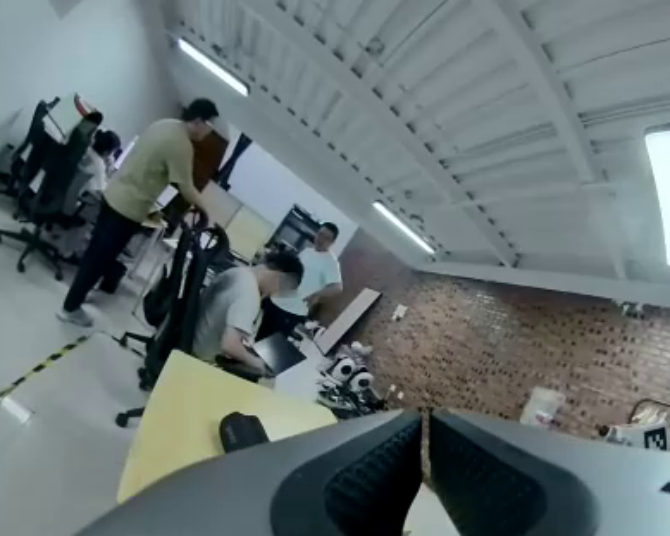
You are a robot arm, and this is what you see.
Prompt: If I drew a straight line from the surface at (212, 397) to the surface at (570, 181), how long would it be?
Response: about 8.7 ft

Prompt: I'd like the distance from the camera to the surface at (570, 181).
Response: about 5.0 ft

Prompt: How far back from the lens is the surface at (465, 152)?
Response: about 7.1 ft

